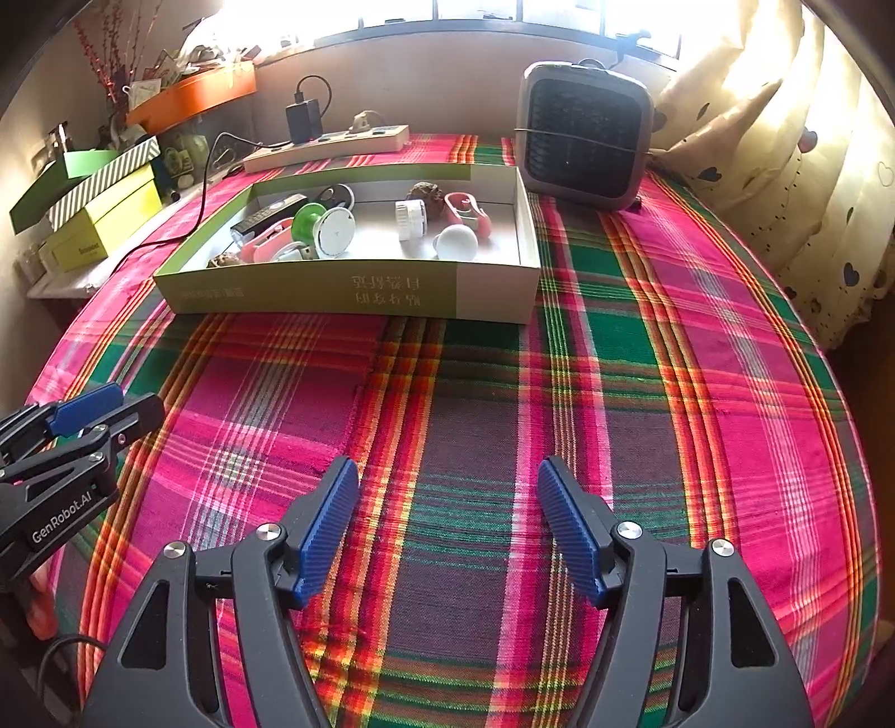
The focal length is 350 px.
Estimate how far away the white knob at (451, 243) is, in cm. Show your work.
Real span ≈ 2.5 cm
Opposite edges: (433, 243), (478, 243)
Apparent span = 478 - 433 = 45 px
Depth = focal length * real span / apparent span = 350 * 2.5 / 45 = 19.4 cm
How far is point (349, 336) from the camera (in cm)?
16.8
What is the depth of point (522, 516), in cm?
11.3
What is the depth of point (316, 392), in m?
0.147
